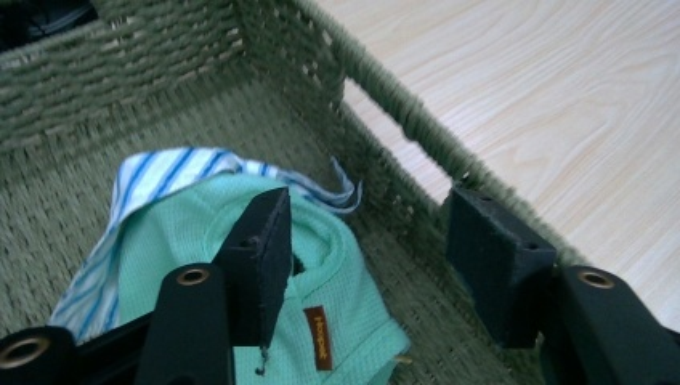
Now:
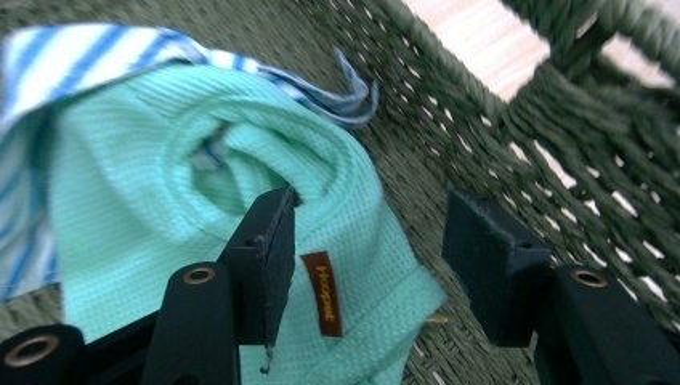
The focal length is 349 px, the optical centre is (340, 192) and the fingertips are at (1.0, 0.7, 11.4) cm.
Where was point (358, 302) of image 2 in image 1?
[344, 344]
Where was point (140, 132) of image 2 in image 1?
[196, 218]
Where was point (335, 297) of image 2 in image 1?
[328, 341]
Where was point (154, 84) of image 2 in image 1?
[210, 187]
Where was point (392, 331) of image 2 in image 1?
[368, 366]
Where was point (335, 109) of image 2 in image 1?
[331, 202]
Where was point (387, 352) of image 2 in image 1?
[365, 383]
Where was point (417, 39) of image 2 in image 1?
[384, 161]
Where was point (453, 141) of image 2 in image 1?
[415, 226]
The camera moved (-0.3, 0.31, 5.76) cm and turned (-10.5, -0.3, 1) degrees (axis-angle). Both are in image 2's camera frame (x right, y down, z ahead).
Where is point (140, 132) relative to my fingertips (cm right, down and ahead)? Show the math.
Match in image 1: (196, 218)
Lens distortion: small
Without the rotation = (196, 218) rotated by (10.5, 0.3, -1) degrees = (198, 156)
Shift in x = 198 − 140 = 58 px
Pixels from centre = 198 − 340 = -142 px
Depth = (focal length × move right − pixels from centre × move ahead) ÷ shift = (349 × (-0.3) − (-142) × 5.76) ÷ 58 = (-104.7 − (-817.92)) ÷ 58 = 713.22 ÷ 58 = 12.3 cm
Right of the camera = (x − centre x) × depth ÷ focal length = (140 − 340) × 12.3 ÷ 349 = -7.0 cm
Down from the camera = (y − centre y) × depth ÷ focal length = (132 − 192) × 12.3 ÷ 349 = -2.1 cm
Offset = (right, down, depth) − fingertips = (-7.0, -2.1, 12.3) − (1.0, 0.7, 11.4) = (-8.0, -2.8, 0.9) cm
Between the fingers? no
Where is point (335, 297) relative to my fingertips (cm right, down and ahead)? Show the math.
Match in image 1: (328, 341)
Lens distortion: small
Without the rotation = (328, 341) rotated by (10.5, 0.3, -1) degrees = (332, 270)
Shift in y = 270 − 297 = -27 px
Pixels from centre = 270 − 192 = 78 px
Depth = (focal length × move down − pixels from centre × move ahead) ÷ shift = (349 × 0.31 − 78 × 5.76) ÷ (-27) = (108.19 − 449.28) ÷ (-27) = -341.09 ÷ (-27) = 12.6 cm
Right of the camera = (x − centre x) × depth ÷ focal length = (335 − 340) × 12.6 ÷ 349 = -0.2 cm
Down from the camera = (y − centre y) × depth ÷ focal length = (297 − 192) × 12.6 ÷ 349 = 3.8 cm
Offset = (right, down, depth) − fingertips = (-0.2, 3.8, 12.6) − (1.0, 0.7, 11.4) = (-1.2, 3.1, 1.2) cm
Between the fingers? no
